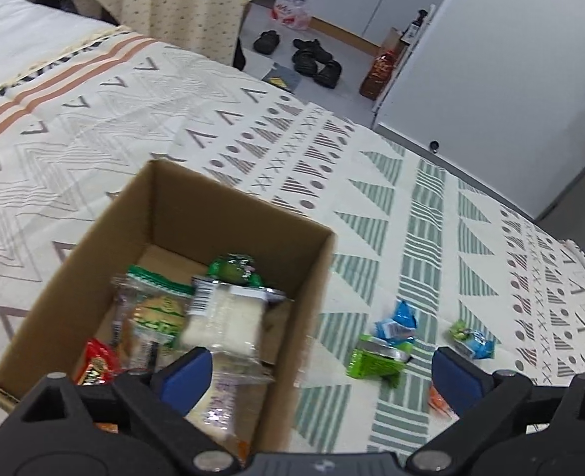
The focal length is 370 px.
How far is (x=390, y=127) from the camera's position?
1.58 meters

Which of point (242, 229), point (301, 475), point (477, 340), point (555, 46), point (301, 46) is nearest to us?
point (301, 475)

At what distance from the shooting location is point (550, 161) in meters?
1.33

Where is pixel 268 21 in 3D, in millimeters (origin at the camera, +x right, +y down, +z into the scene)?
(-184, -1427, 2159)

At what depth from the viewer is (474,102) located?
1.35 meters

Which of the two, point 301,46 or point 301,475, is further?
point 301,46

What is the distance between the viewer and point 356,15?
2.23 m

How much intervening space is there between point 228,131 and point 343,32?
228.4cm

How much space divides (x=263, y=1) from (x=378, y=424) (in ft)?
9.72

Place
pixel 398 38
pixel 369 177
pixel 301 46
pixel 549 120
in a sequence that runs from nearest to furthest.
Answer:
pixel 369 177 < pixel 549 120 < pixel 398 38 < pixel 301 46

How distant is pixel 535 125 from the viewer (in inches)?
50.34

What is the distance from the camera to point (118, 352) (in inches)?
8.79

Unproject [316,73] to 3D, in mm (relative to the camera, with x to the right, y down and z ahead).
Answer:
(108, -820, 1729)

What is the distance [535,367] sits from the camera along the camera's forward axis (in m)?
0.38

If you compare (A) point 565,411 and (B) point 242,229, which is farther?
(B) point 242,229

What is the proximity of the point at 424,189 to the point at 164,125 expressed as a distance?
390mm

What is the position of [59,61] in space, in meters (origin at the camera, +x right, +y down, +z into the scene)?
(-0.392, -0.297, 0.481)

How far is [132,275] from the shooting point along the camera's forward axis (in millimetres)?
235

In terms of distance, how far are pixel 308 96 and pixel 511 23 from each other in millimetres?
943

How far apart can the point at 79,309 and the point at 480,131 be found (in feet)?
5.27

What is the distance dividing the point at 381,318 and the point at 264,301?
0.507 feet

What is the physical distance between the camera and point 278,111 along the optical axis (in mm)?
569

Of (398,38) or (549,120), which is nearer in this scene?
(549,120)
